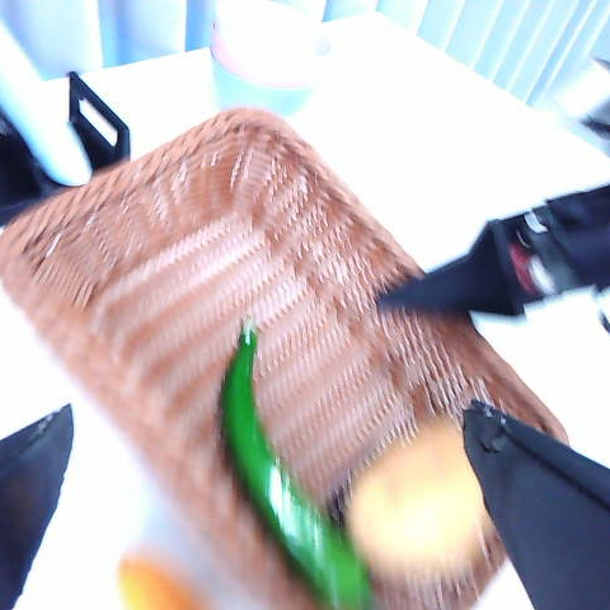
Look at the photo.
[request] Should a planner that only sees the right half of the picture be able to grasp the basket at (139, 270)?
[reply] No
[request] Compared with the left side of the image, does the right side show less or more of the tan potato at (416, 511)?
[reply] More
